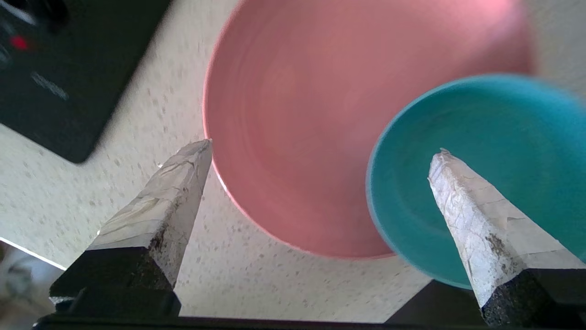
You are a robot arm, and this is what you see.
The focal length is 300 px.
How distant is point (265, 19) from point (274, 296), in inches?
8.4
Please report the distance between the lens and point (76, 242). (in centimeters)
23.2
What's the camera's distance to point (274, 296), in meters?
0.255
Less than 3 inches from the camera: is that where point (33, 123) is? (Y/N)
N
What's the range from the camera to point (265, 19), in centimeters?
16.2
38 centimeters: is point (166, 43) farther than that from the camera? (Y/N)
N
